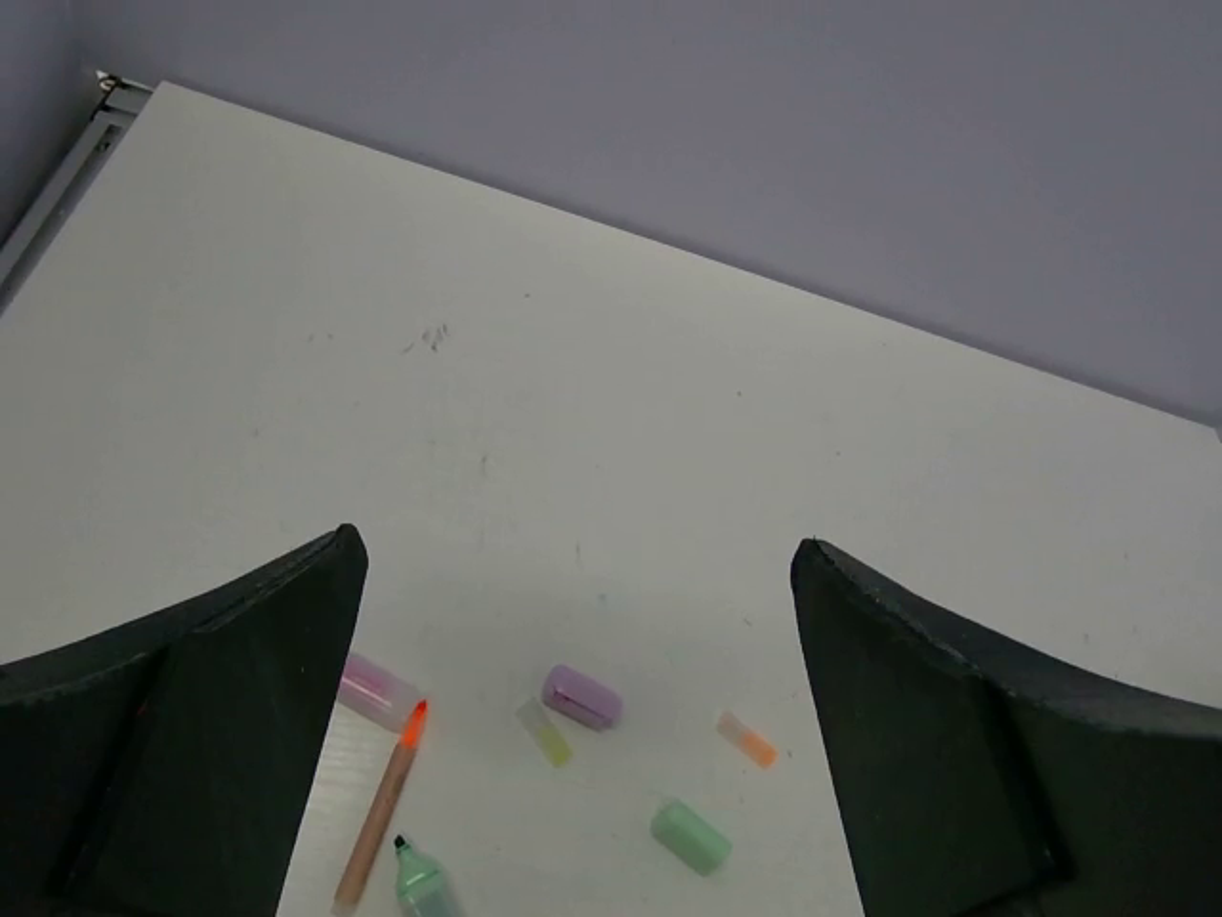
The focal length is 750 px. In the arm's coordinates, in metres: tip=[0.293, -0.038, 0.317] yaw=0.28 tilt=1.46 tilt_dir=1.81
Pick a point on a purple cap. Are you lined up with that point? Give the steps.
Purple cap: pixel (575, 696)
Going straight down, the gripper lands at: (398, 791)
Error right in the image ≈ 0.093 m
Error up in the image ≈ 0.059 m
Image right, in the arm's axes = (cos(yaw), sin(yaw)) = (cos(0.28), sin(0.28)) = (0.961, 0.276)
Image up, in the arm's axes = (-sin(yaw), cos(yaw)) = (-0.276, 0.961)
Move = error right × image right + error up × image up = 0.093 × (0.961, 0.276) + 0.059 × (-0.276, 0.961) = (0.073, 0.082) m
Goal = tip + move = (0.293, -0.038) + (0.073, 0.082) = (0.366, 0.044) m
Distance to move = √(0.073² + 0.082²) = 0.110 m
Lined up (within 0.02 m)? 0.110 ≥ 0.02, so no
